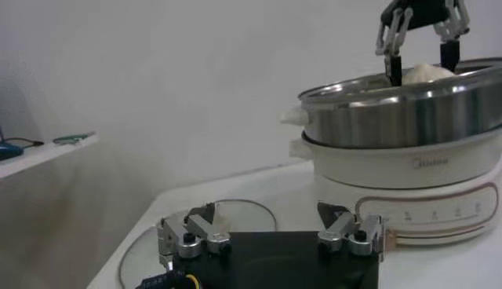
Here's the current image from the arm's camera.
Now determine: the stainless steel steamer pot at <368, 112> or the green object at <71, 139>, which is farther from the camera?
The green object
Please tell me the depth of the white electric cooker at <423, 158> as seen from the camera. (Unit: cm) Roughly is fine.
30 centimetres
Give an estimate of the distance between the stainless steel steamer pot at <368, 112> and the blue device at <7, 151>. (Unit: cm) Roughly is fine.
63 centimetres
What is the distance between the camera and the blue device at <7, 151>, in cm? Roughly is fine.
48 centimetres
